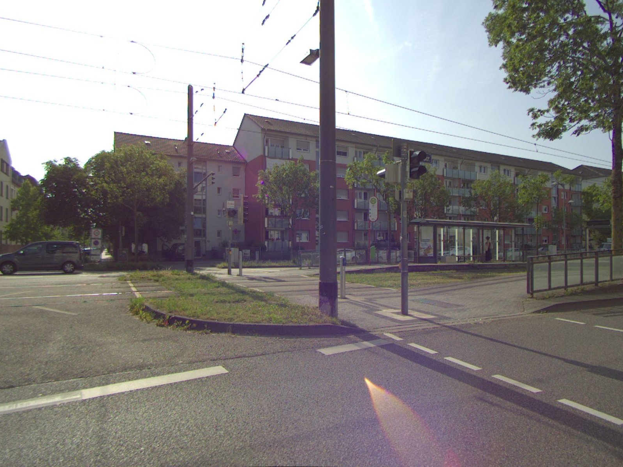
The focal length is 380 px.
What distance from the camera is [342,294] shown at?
9.72m

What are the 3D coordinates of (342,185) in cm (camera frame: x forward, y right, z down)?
(4941, 392, -598)

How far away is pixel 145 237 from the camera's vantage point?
35.5 metres

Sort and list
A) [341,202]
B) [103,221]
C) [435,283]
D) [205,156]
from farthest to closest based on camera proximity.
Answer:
[341,202] > [205,156] > [103,221] > [435,283]

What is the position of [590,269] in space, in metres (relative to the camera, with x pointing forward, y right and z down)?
(10.96, 7.68, 0.95)

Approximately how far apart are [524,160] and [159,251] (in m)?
60.5

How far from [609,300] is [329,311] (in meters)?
7.60

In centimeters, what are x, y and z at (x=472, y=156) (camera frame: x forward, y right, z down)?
(6119, 2510, -1159)

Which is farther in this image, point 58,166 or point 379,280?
point 58,166

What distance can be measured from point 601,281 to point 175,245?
3389cm

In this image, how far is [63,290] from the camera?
10947 mm

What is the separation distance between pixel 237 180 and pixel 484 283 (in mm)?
40011

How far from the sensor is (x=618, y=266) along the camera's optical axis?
458 inches

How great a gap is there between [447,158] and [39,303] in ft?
196

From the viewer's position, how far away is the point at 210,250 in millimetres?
44202

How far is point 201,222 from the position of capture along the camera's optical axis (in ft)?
160

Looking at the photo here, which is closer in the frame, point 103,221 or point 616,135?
point 616,135

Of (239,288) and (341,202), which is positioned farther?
(341,202)

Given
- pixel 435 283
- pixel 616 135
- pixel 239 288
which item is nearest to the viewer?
pixel 239 288

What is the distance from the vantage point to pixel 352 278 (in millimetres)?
14023

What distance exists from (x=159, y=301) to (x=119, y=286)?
408cm

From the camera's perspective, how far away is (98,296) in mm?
9766

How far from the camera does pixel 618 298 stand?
1006 cm
